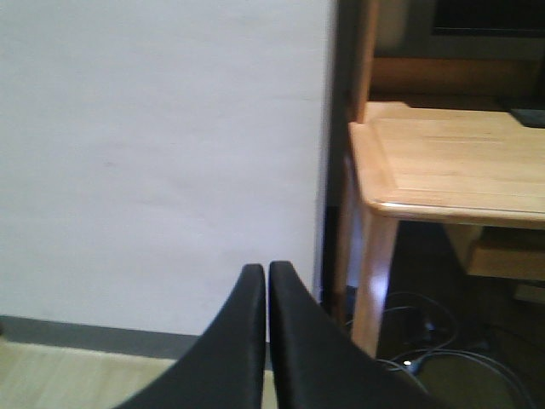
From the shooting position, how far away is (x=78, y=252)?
1054 mm

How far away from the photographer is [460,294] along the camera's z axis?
4.727 ft

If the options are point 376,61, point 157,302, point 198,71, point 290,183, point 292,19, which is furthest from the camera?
point 157,302

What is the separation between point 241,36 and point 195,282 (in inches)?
23.40

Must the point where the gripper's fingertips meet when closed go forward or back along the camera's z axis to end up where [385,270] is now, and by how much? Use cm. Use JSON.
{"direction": "forward", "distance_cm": 50.1}

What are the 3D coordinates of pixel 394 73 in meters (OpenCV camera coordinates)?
(0.299, -0.258, 0.969)

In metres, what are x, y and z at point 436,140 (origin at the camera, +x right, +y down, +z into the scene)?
(0.300, -0.081, 0.737)

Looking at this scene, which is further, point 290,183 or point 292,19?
point 290,183

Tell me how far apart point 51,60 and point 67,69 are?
0.110ft

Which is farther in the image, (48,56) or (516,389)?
(516,389)

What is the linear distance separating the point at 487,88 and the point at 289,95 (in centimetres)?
48.5

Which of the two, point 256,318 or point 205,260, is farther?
point 205,260

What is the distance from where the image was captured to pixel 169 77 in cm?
80.7

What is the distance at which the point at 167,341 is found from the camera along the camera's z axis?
1.15 metres

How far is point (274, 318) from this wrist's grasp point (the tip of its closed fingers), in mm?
18

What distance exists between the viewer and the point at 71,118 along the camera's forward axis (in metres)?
0.87

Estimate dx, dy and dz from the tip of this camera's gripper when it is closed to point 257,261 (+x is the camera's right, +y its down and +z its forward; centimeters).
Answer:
(-1.4, 14.4, 86.7)

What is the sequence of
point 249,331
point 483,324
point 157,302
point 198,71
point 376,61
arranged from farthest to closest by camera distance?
point 483,324
point 157,302
point 376,61
point 198,71
point 249,331

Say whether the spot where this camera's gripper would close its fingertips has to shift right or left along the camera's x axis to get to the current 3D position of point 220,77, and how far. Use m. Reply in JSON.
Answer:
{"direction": "left", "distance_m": 0.080}

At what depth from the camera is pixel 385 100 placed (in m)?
0.94

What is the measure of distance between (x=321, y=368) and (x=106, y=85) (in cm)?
85.5

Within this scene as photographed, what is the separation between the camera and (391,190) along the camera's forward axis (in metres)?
0.58

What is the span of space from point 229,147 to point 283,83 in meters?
0.17

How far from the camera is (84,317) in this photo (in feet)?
3.84

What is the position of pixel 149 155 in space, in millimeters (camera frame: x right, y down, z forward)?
(-241, -66, 893)

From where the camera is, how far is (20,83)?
2.798 feet

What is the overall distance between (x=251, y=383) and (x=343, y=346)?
21 millimetres
